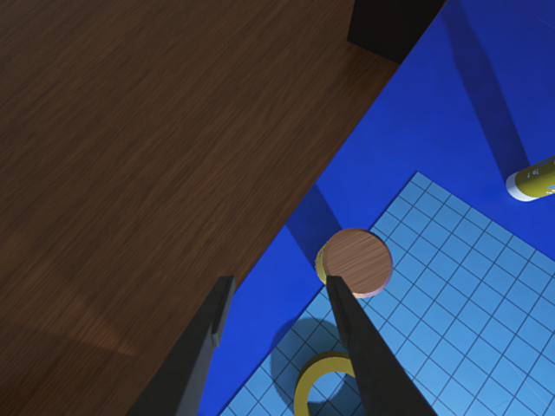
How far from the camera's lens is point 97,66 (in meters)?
1.599

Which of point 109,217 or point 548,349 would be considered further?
point 109,217

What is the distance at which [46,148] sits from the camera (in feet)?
4.760

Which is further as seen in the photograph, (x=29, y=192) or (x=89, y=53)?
(x=89, y=53)

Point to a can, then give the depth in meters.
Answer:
(356,261), 0.220 meters

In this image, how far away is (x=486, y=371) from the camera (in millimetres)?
288

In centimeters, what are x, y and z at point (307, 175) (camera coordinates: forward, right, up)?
(124.4, 16.0, 17.4)

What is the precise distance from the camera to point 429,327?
1.003ft

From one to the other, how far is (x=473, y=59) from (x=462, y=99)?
88 mm

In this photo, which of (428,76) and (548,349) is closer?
(548,349)

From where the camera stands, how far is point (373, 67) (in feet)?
4.563

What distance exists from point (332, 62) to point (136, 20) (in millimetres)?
1459

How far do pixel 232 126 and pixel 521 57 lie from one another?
120.6 cm

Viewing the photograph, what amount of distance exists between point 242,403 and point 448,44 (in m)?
0.667

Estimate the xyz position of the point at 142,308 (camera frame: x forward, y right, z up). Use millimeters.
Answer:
(1137, -658, -493)

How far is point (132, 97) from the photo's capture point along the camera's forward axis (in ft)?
4.913

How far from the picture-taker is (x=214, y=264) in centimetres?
116.2

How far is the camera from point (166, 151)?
1.365 m
